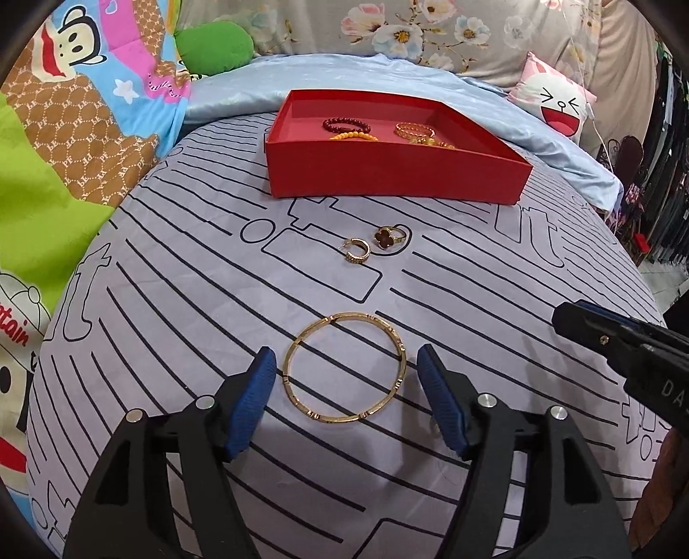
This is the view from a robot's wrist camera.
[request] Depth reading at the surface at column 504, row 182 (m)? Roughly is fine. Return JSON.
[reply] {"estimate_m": 0.20}
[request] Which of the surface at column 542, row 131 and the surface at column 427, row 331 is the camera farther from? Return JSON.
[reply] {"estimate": "surface at column 542, row 131"}
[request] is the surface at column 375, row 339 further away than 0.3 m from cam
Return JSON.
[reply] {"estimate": false}
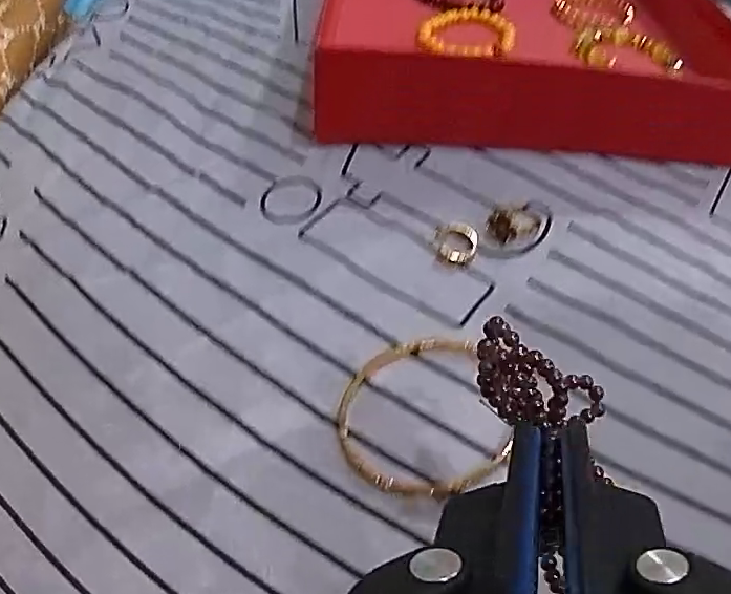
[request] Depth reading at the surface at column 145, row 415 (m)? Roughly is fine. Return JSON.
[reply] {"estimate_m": 0.20}
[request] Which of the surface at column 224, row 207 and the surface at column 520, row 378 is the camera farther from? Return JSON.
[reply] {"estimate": "surface at column 224, row 207"}
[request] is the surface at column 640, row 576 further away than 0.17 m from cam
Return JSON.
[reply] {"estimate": false}
